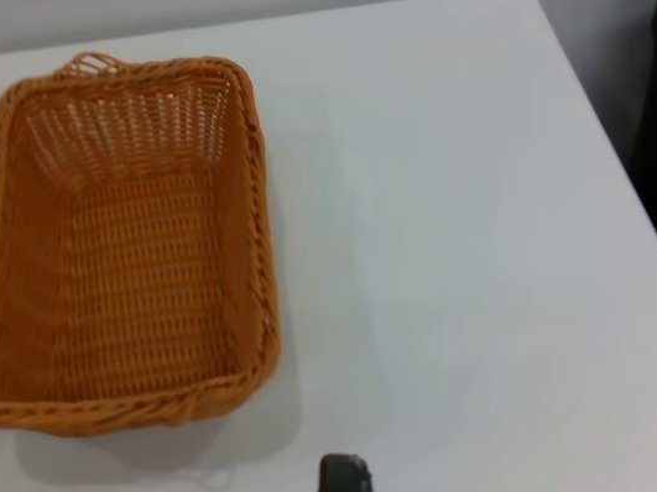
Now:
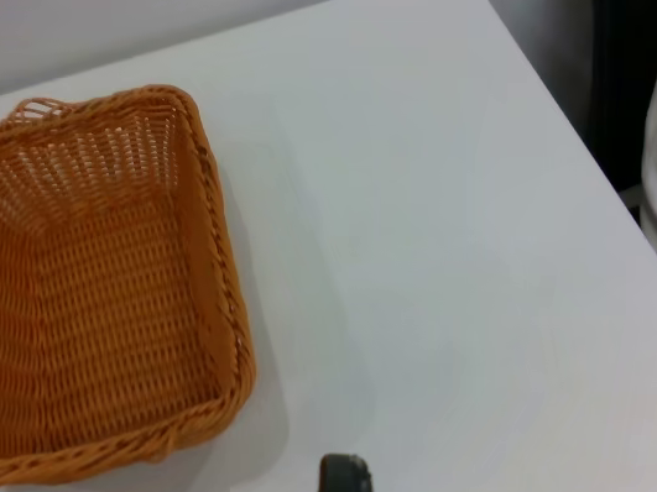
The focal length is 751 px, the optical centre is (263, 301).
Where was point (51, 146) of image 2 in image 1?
[101, 103]
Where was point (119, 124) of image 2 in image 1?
[171, 91]
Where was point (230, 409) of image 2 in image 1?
[251, 386]
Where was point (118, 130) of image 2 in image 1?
[169, 97]
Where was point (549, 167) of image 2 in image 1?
[594, 194]
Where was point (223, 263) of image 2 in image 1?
[259, 242]
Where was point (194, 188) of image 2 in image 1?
[239, 164]
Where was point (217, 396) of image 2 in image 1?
[236, 372]
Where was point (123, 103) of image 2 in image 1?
[178, 70]
